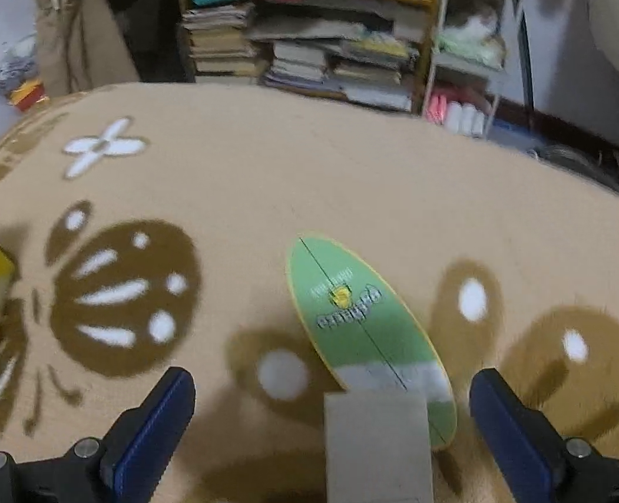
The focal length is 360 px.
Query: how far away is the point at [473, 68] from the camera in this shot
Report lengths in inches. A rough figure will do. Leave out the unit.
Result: 29
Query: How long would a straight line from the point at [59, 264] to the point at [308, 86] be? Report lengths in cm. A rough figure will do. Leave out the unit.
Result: 92
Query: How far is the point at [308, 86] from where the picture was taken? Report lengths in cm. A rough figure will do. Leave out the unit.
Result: 98
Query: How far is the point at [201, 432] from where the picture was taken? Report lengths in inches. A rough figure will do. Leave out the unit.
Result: 7
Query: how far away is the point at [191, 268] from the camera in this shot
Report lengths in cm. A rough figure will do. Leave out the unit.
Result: 22
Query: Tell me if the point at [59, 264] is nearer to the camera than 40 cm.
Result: Yes.
